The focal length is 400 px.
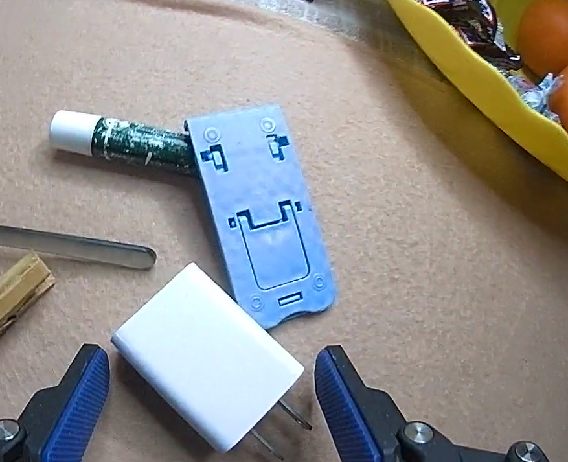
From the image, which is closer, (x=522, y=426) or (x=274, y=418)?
(x=274, y=418)

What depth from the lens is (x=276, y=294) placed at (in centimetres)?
13.5

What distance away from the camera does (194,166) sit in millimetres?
140

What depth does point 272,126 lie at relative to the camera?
145 mm

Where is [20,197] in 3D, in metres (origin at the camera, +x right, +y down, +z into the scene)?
(-0.100, -0.014, 0.129)

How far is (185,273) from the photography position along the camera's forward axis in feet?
0.375

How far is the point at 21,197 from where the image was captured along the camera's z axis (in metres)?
0.129

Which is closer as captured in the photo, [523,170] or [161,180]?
[161,180]

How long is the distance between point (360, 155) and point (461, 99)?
9.5cm

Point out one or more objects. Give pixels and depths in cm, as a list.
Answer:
- counter (435, 218): 17.5 cm
- white charger (205, 365): 10.5 cm

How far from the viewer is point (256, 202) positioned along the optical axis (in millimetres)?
138

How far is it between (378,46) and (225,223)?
0.503ft

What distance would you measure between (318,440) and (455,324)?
0.250ft

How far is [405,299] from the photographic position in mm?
156

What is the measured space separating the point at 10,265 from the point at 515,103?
0.219 m

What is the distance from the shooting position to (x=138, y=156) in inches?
5.37

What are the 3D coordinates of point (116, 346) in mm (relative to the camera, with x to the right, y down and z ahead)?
(-47, 33, 103)

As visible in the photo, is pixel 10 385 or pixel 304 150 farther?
pixel 304 150
